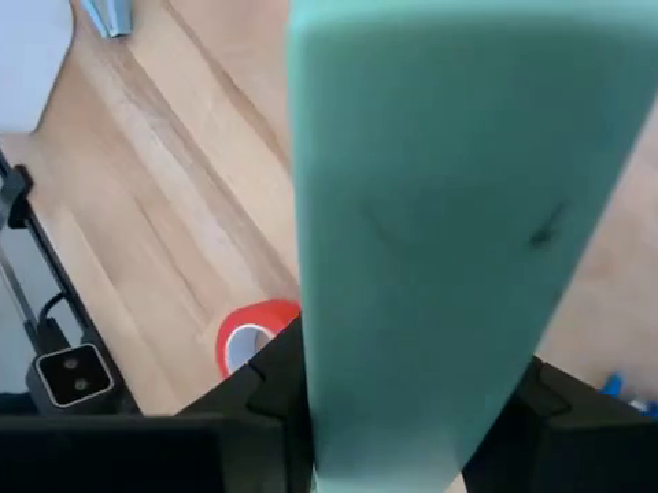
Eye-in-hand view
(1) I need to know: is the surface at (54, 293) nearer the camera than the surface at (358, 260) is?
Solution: No.
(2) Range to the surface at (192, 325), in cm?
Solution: 30
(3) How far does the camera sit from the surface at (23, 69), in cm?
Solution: 34
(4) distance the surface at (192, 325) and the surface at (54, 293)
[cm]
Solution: 17
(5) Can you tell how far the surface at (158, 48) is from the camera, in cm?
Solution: 30
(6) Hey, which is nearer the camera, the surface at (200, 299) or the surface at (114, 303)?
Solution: surface at (200, 299)
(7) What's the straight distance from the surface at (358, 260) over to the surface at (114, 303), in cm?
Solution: 35
